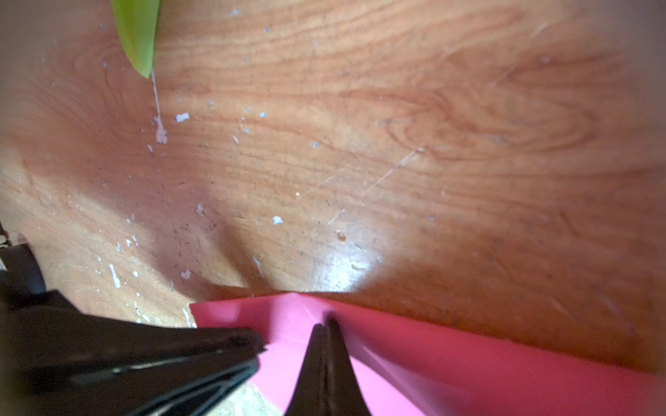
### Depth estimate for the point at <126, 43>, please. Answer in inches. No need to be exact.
Maybe 4 in.

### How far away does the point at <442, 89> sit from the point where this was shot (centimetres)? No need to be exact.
6 cm or so.

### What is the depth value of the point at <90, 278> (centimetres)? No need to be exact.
21 cm.

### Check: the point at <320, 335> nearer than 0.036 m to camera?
No

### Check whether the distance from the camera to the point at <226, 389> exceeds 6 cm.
Yes

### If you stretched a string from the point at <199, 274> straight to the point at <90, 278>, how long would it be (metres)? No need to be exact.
About 0.17 m, straight-line.

